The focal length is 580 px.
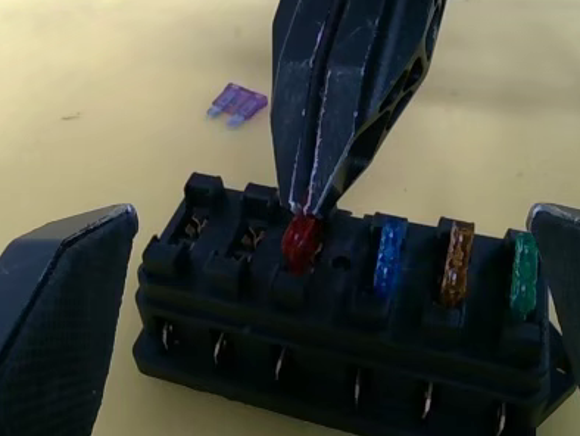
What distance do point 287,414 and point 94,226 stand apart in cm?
7.7

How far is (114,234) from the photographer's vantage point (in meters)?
0.093

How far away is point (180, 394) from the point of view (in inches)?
5.94

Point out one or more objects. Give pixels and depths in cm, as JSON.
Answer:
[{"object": "red fuse", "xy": [302, 237], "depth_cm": 12.7}]

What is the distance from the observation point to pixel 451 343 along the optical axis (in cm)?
12.1

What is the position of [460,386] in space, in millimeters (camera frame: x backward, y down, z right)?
(-122, 34, 35)

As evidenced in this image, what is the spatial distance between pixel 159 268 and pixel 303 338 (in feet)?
0.119

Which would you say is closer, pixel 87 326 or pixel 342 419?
pixel 87 326

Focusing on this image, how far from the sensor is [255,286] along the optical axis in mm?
132

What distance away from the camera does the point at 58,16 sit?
284 mm

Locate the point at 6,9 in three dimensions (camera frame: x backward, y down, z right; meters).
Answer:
(-0.291, -0.109, -0.148)

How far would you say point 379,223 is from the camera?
0.133 meters

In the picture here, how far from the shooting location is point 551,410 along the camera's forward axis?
0.136 m

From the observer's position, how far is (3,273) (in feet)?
0.235

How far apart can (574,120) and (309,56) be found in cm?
14.3

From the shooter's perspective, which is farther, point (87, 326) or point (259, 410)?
point (259, 410)
